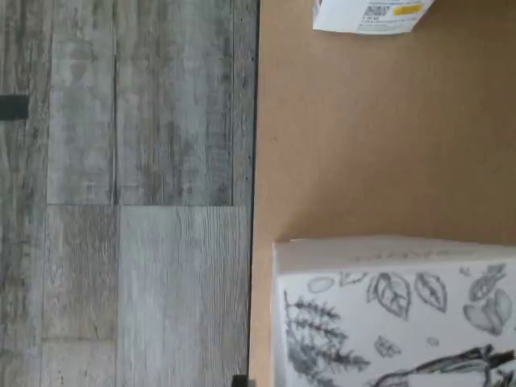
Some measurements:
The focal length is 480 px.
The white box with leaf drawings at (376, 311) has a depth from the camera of 10 cm.
